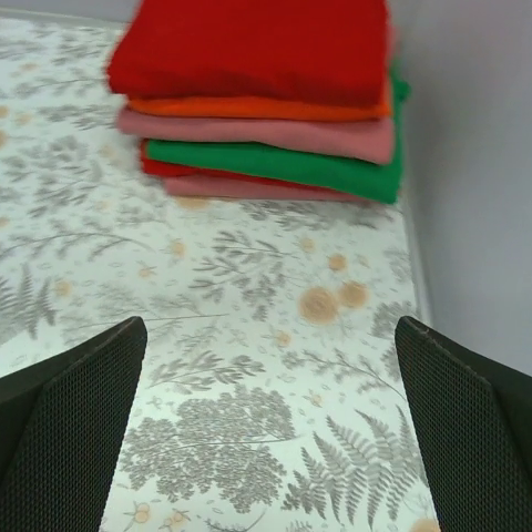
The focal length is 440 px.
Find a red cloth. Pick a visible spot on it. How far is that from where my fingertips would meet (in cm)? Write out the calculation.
Where the fingertips would meet: at (270, 326), depth ≈ 14.9 cm
Red cloth: at (294, 50), depth ≈ 37.8 cm
Ahead = object depth − fingertip depth = 37.8 − 14.9 = 22.9 cm
Right of the fingertips ≈ 1.9 cm
Down from the fingertips ≈ -21.1 cm
Distance = √(ahead² + right² + down²) = √(22.9² + 1.9² + (-21.1)²) = 31.2 cm
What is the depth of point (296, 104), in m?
0.383
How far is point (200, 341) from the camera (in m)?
0.419
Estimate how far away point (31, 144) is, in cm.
46.7
